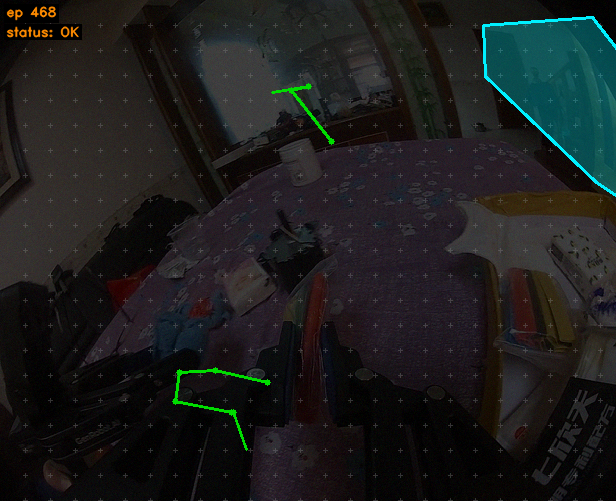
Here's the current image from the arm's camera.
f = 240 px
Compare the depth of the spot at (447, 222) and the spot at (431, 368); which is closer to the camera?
the spot at (431, 368)
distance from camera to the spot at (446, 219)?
257 mm
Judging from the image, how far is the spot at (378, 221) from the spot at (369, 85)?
1138 mm
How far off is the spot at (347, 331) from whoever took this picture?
196 mm
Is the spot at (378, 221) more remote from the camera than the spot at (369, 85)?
no
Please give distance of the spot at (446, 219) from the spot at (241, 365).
290 mm
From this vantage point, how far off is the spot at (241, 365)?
205 mm
